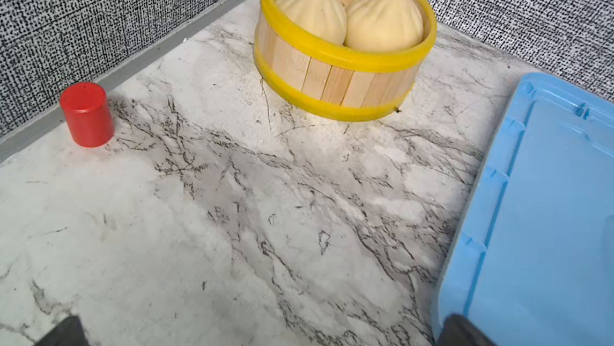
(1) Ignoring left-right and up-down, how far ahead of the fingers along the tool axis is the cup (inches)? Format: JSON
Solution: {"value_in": 6.4}
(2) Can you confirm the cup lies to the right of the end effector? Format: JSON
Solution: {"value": false}
